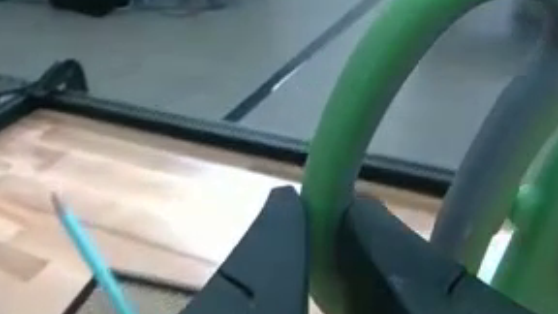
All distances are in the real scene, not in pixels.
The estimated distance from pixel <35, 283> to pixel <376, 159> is 11.2 inches.
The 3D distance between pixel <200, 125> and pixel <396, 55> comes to 21.2 inches.
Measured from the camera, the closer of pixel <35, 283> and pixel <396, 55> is pixel <396, 55>.
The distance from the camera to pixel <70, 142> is 24.6 inches.
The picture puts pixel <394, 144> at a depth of 87.7 inches.
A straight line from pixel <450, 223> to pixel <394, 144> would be 84.8 inches long.
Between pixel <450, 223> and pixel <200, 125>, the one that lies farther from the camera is pixel <200, 125>.
